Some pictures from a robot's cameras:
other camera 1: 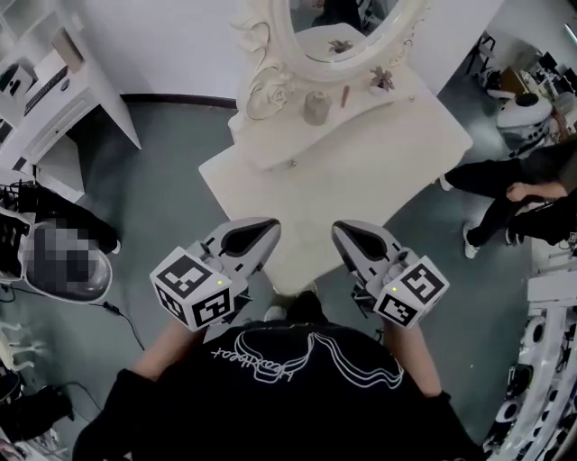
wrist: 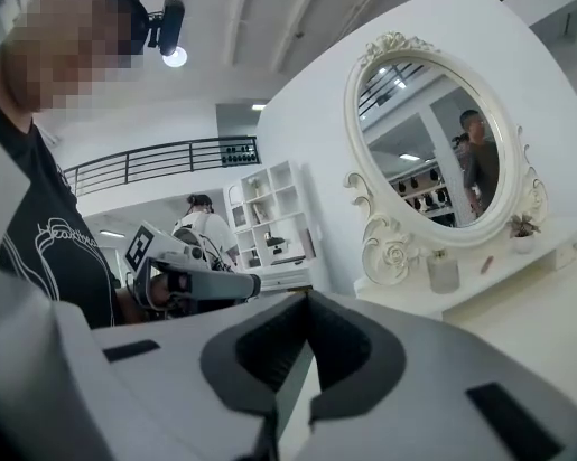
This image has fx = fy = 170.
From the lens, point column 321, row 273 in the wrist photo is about 177 cm away.
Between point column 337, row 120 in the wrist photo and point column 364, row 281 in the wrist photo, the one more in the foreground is point column 364, row 281 in the wrist photo.
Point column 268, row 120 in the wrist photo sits 282 cm from the camera.
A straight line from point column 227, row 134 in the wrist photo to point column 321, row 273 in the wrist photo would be 392 cm long.
